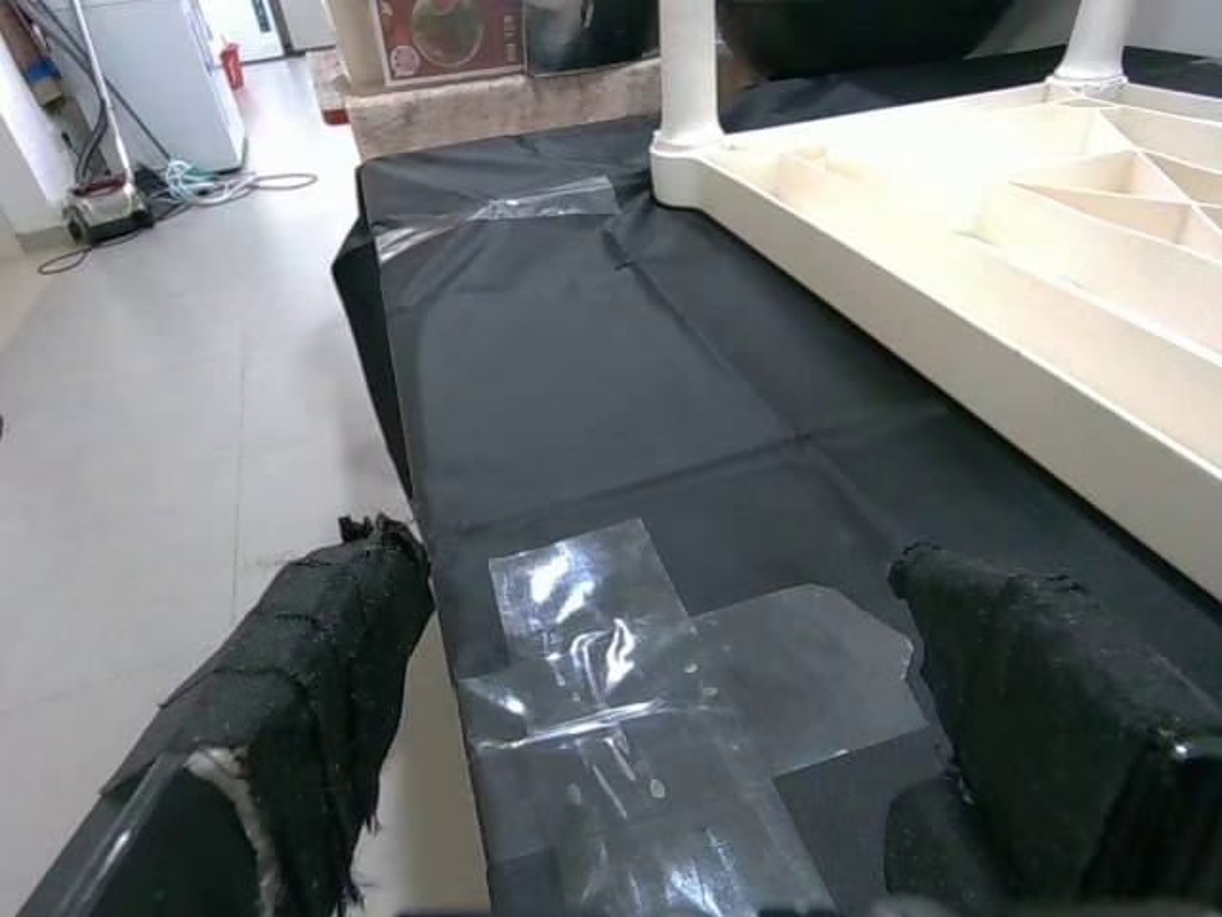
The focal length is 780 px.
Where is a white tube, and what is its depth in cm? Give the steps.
Pixel: (690, 39)
Endpoints: (661, 75), (716, 75)
Size in the image = 716 − 661 = 55 px
Real size ≈ 3.8 cm
Distance from the camera = focal length × real size / size in the image = 780 × 3.8 / 55 = 53.9 cm
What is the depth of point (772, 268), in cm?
45.6
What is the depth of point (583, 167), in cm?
65.4
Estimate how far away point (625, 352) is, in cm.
38.3
